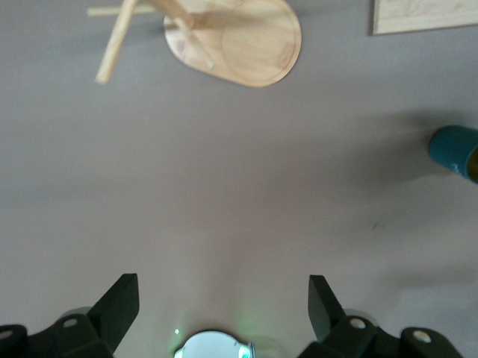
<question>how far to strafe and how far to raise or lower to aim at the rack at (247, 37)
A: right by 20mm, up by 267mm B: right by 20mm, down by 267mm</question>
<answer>A: right by 20mm, up by 267mm</answer>
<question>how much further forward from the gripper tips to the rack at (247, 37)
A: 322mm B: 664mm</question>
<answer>A: 322mm</answer>
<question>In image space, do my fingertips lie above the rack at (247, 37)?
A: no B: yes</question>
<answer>A: no</answer>
